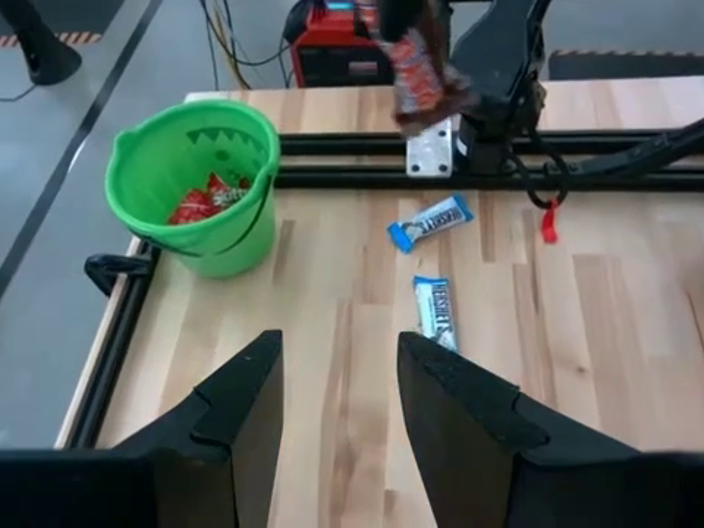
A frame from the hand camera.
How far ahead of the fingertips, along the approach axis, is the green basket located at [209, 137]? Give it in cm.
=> 42.9
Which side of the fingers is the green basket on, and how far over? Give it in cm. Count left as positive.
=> 10.8
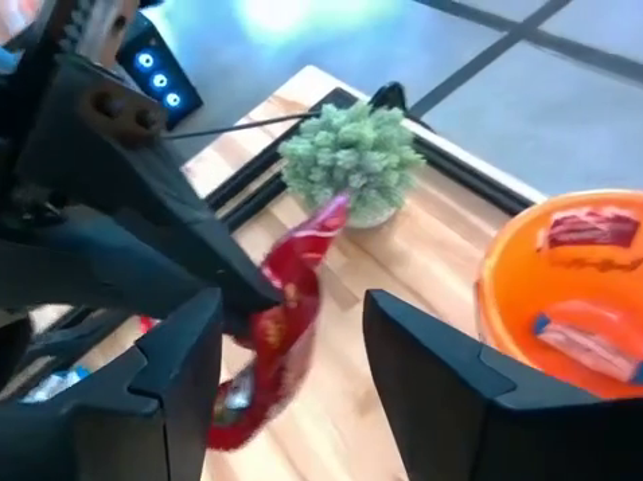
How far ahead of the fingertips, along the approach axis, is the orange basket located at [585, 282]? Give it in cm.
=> 25.5
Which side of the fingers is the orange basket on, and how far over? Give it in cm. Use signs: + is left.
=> -28.0
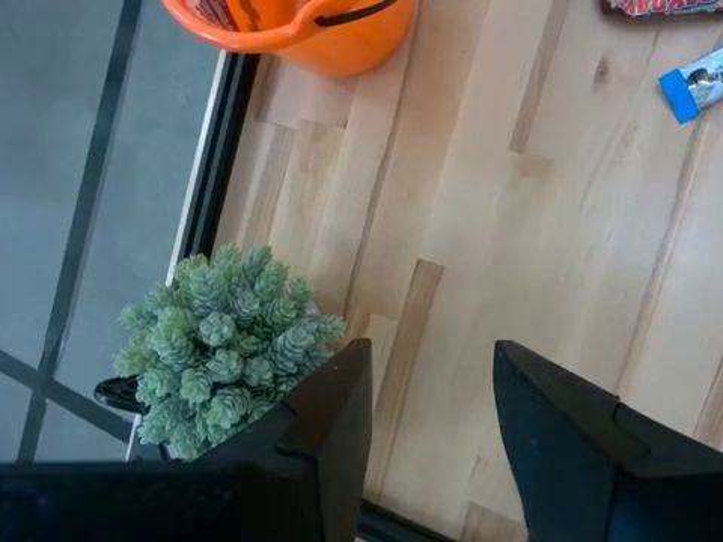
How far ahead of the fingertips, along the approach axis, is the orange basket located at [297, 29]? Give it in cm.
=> 19.2
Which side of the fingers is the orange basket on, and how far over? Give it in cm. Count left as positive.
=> 6.0
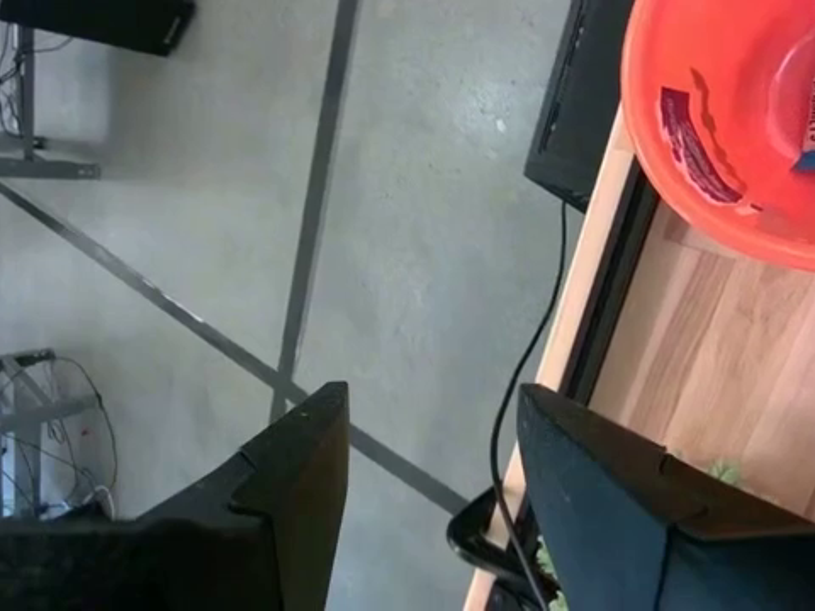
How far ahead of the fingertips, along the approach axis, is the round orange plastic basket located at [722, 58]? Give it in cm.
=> 20.9
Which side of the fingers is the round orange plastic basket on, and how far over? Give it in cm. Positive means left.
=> -16.1
